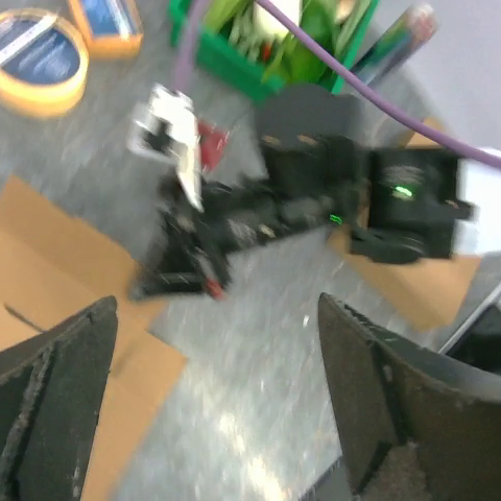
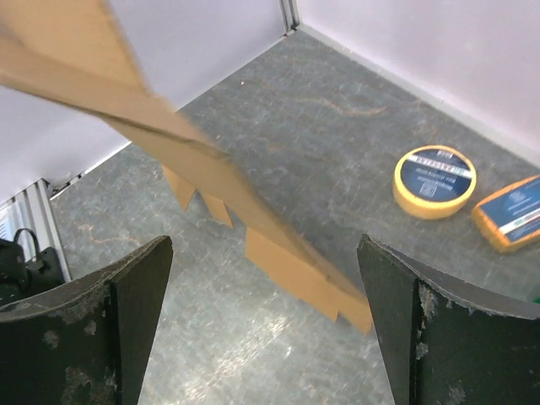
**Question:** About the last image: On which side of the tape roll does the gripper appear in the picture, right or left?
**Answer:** left

